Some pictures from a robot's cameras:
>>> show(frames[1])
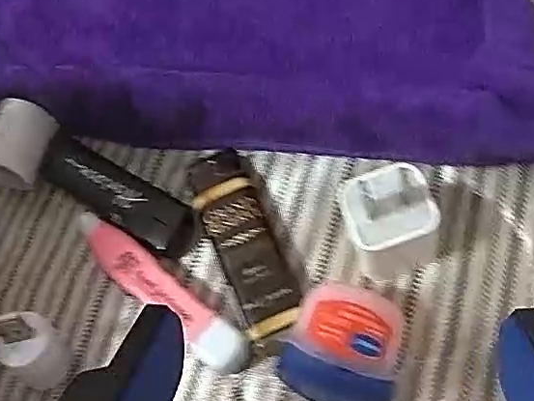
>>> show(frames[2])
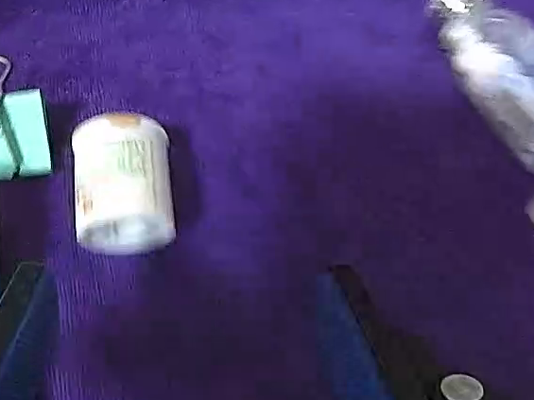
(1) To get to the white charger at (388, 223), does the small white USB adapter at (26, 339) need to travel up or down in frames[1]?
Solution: Up.
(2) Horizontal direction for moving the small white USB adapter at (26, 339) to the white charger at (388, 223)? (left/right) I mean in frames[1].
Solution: Right.
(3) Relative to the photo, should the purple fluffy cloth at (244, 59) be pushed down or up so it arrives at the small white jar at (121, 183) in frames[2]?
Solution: Down.
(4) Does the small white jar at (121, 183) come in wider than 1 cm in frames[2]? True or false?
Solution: True.
